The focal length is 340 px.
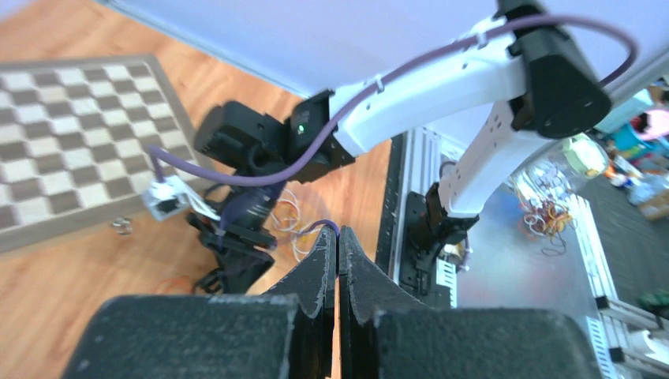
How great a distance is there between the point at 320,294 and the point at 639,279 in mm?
3180

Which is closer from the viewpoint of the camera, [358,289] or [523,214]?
[358,289]

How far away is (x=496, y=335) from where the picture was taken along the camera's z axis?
33 millimetres

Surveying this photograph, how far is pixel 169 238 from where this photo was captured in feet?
1.56

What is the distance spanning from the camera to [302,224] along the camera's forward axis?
0.57 meters

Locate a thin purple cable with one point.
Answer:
(324, 222)

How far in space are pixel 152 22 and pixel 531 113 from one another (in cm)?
72.6

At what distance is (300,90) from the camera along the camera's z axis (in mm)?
803

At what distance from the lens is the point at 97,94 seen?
0.52 m

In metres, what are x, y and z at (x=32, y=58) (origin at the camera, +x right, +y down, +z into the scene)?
(-0.480, -0.209, 0.527)

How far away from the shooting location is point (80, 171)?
0.45m

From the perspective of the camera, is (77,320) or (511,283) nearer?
(77,320)

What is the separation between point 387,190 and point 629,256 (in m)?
2.75

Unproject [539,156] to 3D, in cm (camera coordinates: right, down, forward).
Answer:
(46.3, -8.4, 79.1)

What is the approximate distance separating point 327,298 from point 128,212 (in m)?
0.47

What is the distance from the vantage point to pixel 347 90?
358 millimetres

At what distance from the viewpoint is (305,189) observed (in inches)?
24.04
